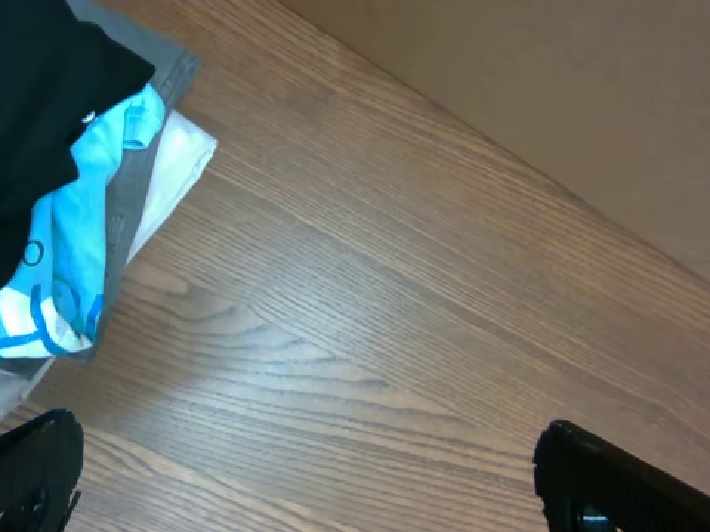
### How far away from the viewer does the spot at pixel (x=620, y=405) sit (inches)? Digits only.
20

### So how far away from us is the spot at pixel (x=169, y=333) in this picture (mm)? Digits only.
354

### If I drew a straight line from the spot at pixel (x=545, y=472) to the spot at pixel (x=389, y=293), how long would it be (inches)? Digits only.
13

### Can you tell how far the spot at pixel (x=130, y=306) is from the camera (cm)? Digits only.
35

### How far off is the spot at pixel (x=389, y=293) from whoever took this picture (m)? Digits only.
0.43

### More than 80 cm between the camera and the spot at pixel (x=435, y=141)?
No

